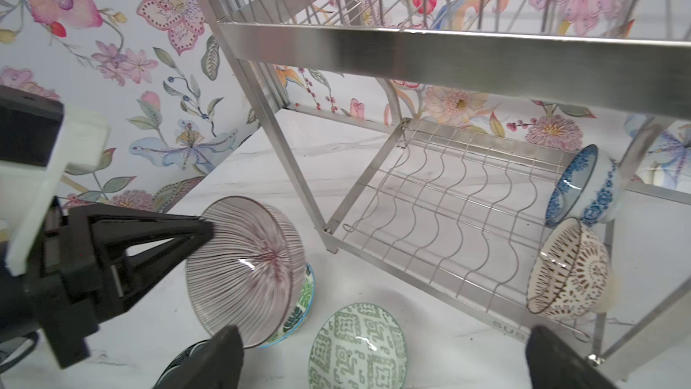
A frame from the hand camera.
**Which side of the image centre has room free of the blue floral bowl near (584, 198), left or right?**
Left

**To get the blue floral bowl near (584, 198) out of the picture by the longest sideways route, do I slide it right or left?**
Left

